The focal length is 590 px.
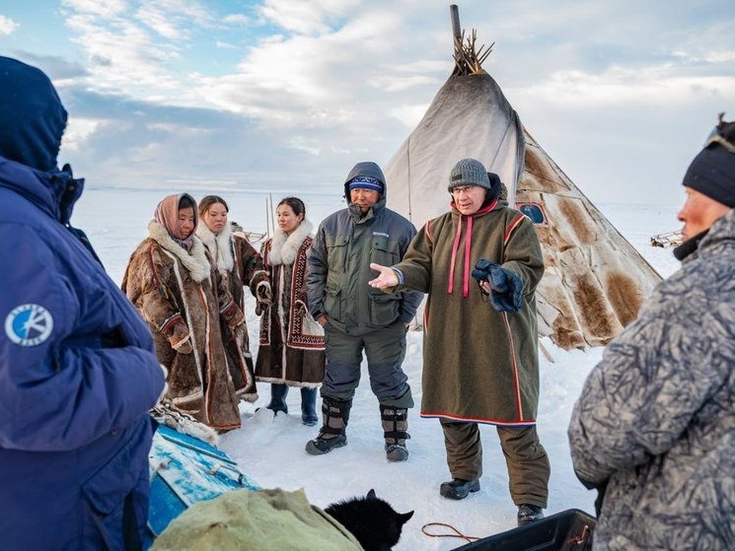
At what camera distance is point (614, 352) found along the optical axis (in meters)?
1.25

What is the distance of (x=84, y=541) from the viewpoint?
4.14ft

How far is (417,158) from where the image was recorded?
6391 millimetres

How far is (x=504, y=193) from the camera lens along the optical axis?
3516 millimetres

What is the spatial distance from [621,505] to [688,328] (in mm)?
448

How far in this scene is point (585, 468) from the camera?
1361 mm

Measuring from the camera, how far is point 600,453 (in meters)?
1.29

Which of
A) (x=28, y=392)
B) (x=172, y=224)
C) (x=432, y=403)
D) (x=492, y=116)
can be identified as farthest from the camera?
(x=492, y=116)

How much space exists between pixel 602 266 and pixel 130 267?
15.8ft

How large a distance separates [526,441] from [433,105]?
4.53 metres

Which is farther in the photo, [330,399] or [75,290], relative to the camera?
[330,399]

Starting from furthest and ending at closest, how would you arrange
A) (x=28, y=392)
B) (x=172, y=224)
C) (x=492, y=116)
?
(x=492, y=116)
(x=172, y=224)
(x=28, y=392)

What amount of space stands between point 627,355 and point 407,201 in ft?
16.9

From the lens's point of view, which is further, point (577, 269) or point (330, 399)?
point (577, 269)

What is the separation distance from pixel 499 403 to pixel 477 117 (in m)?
4.08

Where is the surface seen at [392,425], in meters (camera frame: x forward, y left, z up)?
(3.70, -0.15, -0.93)

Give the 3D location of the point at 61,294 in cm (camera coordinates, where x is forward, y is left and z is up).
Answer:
(114, 59, -4)

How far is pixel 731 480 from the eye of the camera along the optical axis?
1168 mm

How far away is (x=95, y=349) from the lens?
125 cm

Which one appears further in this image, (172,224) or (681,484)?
(172,224)

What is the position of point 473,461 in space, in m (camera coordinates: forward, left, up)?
(3.14, -0.56, -0.99)

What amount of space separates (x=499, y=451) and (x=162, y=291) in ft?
7.55

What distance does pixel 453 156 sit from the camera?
20.5ft
